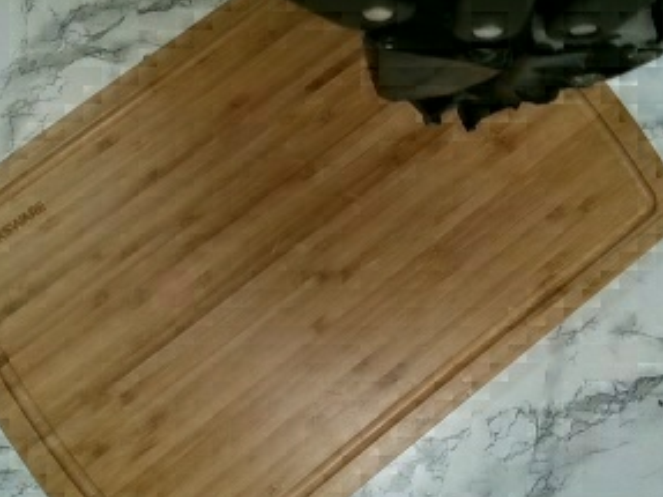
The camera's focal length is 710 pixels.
Input: Where in the image do you see the wooden cutting board, and how far from the camera (in mm)?
Output: (287, 262), 436 millimetres
